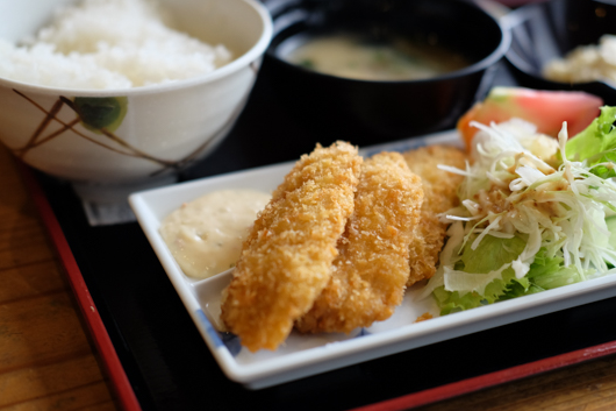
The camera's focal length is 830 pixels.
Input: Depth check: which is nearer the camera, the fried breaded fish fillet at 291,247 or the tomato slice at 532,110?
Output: fried breaded fish fillet
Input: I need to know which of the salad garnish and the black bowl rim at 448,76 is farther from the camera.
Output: black bowl rim
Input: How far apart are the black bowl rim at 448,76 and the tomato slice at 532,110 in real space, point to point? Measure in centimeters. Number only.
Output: 4.5
